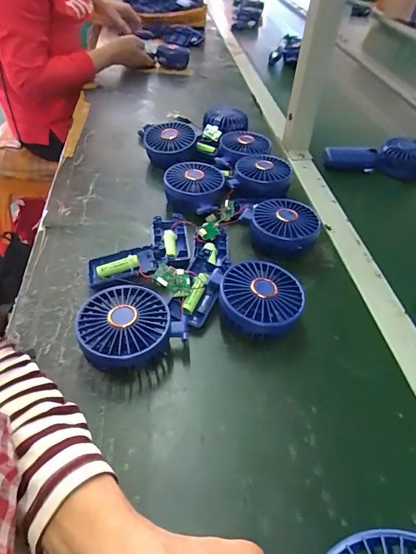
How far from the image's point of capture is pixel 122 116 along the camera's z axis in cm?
78.1

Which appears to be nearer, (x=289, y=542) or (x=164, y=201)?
(x=289, y=542)

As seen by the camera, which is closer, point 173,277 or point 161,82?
point 173,277

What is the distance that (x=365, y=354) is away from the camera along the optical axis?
0.397 metres

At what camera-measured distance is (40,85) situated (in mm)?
813

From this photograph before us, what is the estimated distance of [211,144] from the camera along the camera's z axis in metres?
0.676

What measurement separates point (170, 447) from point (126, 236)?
292 millimetres

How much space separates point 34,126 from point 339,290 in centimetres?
80.5

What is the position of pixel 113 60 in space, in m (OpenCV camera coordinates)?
(-0.226, -0.522, 0.917)

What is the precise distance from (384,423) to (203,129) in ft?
1.788

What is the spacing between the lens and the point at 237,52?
1.130m

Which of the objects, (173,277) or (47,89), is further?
(47,89)

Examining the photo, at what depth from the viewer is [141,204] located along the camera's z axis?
56.1 cm

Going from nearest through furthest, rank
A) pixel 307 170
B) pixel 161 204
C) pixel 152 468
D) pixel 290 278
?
pixel 152 468 < pixel 290 278 < pixel 161 204 < pixel 307 170

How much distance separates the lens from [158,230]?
51.4cm

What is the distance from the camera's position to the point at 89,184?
1.947ft

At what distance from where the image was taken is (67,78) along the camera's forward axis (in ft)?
2.658

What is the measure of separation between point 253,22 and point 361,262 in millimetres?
1175

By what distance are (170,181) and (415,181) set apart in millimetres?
460

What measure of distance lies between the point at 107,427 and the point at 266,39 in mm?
1161

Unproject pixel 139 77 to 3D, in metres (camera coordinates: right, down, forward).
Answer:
(-0.163, -0.477, 0.910)

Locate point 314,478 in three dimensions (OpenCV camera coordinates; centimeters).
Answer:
(8.7, 16.5, 31.3)

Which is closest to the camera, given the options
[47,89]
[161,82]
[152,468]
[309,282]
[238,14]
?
[152,468]
